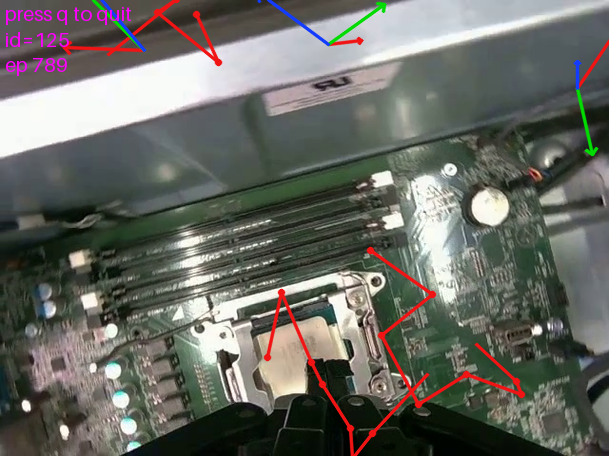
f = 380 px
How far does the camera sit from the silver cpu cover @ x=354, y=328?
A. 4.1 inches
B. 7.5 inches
B
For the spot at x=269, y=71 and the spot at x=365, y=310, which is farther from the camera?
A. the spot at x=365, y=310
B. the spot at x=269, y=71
A
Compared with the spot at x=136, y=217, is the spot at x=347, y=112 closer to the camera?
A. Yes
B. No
A
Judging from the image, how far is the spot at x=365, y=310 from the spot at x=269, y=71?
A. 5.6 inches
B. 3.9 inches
A
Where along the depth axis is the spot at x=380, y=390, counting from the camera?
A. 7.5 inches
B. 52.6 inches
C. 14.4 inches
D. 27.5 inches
A
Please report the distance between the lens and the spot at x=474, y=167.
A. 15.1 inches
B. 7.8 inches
B
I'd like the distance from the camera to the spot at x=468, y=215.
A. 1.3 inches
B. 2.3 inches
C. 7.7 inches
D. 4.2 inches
C
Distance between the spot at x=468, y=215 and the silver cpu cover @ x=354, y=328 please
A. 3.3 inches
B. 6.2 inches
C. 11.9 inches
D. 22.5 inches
A
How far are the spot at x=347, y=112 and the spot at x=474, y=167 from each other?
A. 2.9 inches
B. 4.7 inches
B
